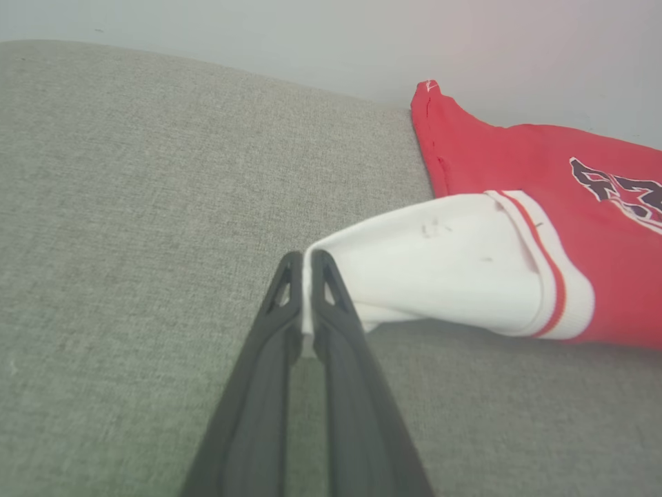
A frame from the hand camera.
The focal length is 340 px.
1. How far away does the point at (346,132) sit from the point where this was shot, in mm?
236
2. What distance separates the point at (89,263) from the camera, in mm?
134
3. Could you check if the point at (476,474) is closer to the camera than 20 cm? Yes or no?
yes
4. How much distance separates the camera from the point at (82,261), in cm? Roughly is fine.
13
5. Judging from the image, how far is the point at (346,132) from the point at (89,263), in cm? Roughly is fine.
17
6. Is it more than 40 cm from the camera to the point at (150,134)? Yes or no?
no
